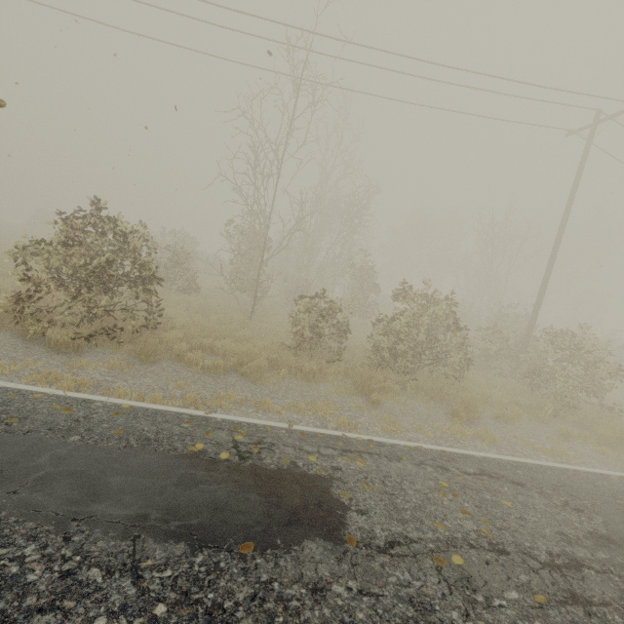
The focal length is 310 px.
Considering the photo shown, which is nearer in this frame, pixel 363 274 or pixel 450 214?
pixel 363 274

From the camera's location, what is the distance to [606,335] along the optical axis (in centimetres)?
2433

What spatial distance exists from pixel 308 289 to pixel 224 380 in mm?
11771

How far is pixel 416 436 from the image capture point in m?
6.62

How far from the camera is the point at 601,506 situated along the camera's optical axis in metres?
5.18

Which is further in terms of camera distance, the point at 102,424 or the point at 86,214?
the point at 86,214

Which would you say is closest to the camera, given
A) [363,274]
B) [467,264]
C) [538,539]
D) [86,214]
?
[538,539]

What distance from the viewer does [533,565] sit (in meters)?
3.54

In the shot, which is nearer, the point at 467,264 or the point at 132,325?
the point at 132,325

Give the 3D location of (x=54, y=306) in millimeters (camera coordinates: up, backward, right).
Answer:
(126, -7336, -6064)

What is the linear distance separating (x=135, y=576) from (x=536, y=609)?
3690 millimetres

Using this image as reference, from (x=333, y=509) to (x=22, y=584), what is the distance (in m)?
2.79

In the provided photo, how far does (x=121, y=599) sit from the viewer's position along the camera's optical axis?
231 cm

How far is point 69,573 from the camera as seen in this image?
2.40 meters

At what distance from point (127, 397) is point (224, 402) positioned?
166 centimetres

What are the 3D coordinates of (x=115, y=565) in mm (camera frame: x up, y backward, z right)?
(-2061, -2531, -1594)

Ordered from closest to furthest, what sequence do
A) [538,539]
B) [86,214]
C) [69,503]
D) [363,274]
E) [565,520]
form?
[69,503] → [538,539] → [565,520] → [86,214] → [363,274]

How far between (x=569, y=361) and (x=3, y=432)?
48.4 ft

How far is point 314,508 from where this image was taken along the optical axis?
12.0 feet

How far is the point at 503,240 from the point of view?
22438 millimetres

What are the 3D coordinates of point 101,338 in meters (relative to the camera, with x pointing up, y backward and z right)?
(-0.69, -8.06, -5.43)

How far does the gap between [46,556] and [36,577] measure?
174 millimetres

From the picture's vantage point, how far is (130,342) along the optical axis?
8.34 m
